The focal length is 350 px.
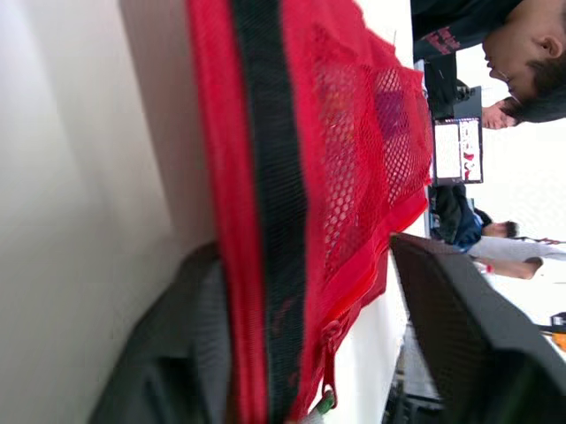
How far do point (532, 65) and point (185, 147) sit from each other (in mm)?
975

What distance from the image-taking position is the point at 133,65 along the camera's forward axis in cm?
7.5

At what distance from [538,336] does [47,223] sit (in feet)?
0.298

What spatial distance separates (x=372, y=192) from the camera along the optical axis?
178 millimetres

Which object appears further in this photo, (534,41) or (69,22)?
(534,41)

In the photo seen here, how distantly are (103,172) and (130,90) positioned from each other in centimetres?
2.0

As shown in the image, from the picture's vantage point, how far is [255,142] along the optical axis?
8.3 centimetres

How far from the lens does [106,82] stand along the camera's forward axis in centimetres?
7.0

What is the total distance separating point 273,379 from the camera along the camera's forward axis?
9.0 centimetres

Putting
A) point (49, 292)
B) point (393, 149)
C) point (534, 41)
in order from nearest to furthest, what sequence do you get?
point (49, 292)
point (393, 149)
point (534, 41)

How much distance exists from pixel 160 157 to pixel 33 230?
3.1 cm

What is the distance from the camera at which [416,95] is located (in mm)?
265

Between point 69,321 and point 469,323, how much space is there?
7.3 centimetres

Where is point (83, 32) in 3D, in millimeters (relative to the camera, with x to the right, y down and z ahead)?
(-39, -36, 66)

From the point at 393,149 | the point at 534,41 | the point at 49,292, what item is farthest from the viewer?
the point at 534,41

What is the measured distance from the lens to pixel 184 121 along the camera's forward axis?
0.271ft

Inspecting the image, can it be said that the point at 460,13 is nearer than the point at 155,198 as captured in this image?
No

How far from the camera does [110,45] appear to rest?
0.232 feet

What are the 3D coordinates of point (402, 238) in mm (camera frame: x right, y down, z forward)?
(31, 6, 93)

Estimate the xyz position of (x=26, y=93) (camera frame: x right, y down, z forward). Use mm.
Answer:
(-44, -21, 57)

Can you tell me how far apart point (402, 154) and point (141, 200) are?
186mm

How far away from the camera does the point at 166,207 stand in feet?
0.260

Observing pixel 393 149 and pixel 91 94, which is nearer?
pixel 91 94
